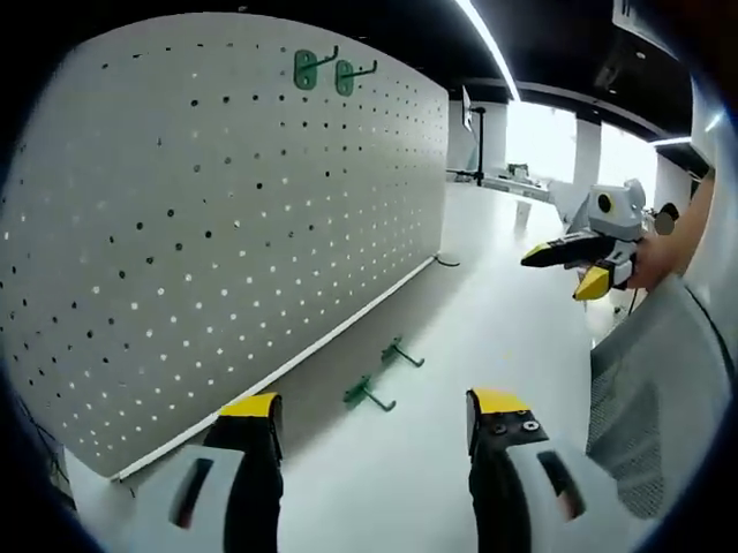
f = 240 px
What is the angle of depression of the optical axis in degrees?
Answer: about 29 deg
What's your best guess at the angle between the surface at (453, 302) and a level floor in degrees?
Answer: about 0 deg
